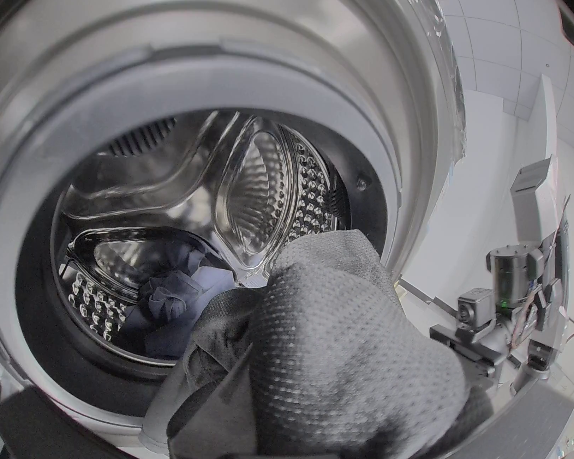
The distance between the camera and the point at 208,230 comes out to 35.6 cm.
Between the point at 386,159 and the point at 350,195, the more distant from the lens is the point at 350,195.
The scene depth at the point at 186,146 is 27.5 cm.
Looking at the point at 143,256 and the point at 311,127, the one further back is the point at 143,256.
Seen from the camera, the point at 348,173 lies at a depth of 12.8 cm.
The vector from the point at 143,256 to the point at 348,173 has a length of 39.5 cm.
